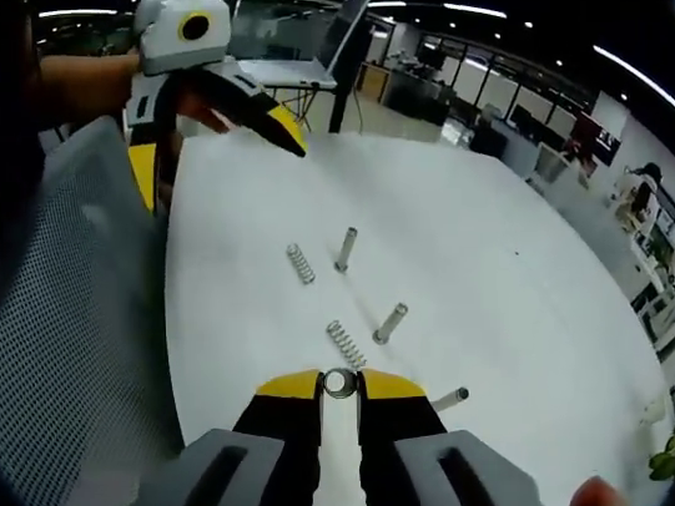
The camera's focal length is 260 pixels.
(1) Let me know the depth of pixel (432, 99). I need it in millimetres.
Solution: 4287 millimetres
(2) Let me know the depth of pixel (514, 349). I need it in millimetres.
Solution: 283 millimetres
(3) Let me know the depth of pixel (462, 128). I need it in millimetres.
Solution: 4409 millimetres
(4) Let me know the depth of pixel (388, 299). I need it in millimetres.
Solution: 303 millimetres
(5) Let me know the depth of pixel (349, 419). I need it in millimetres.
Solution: 196 millimetres
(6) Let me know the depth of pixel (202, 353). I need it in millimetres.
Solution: 208 millimetres
